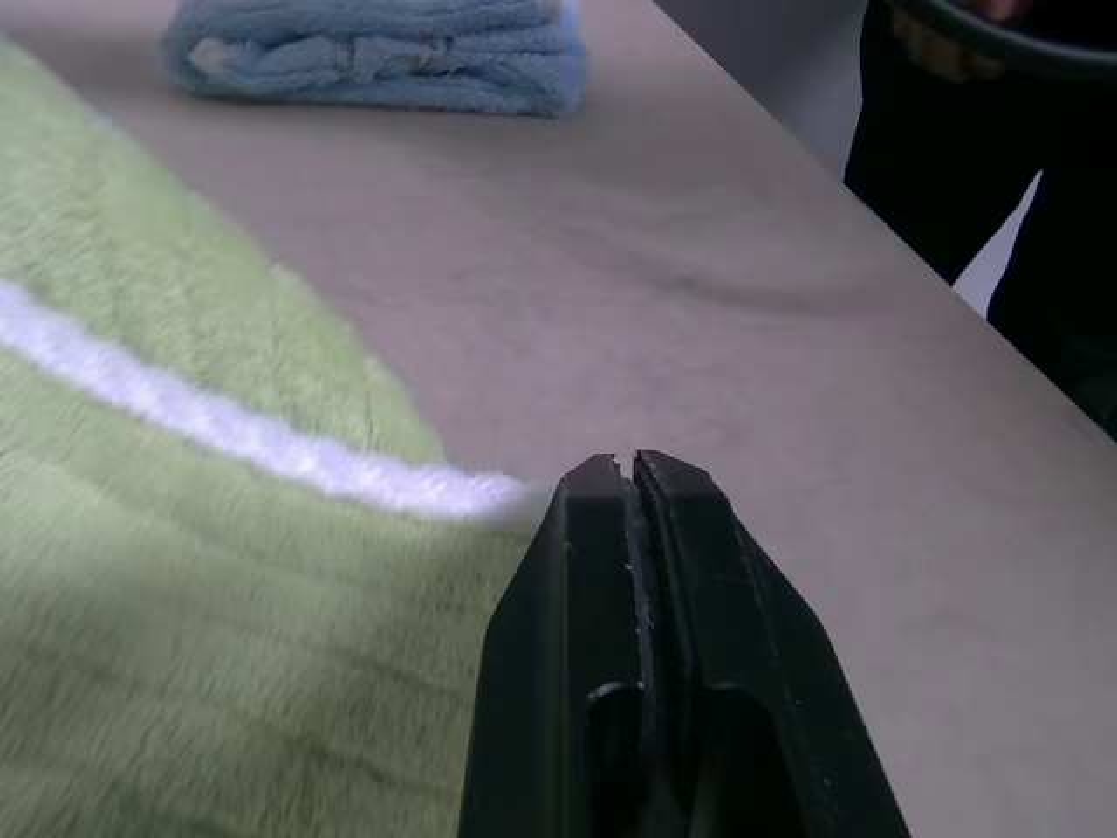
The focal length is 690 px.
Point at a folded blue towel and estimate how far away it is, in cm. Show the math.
Position in the image: (383, 51)
Edge pixels: (163, 58), (587, 58)
Size in the image = 587 − 163 = 424 px
Actual size ≈ 15.4 cm
Distance = focal length × actual size ÷ size in the image = 690 × 15.4 ÷ 424 = 25.1 cm
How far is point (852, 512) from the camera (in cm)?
13.8
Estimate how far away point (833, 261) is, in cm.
21.1
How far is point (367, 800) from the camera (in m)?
0.072
